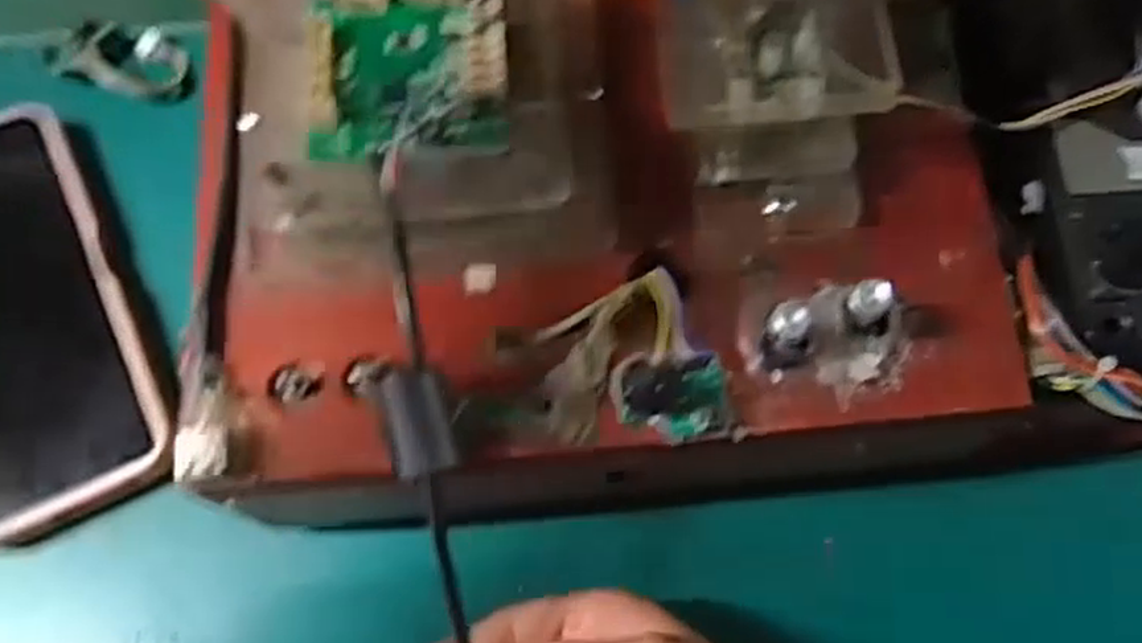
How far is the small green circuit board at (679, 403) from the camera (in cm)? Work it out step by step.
Opposite edges: (612, 396), (729, 396)
Real size ≈ 3.4 cm
Size in pixels = 729 - 612 = 117 px
Focal length ≈ 930 px
Distance = focal length · real size / size in pixels = 930 · 3.4 / 117 = 27.0 cm
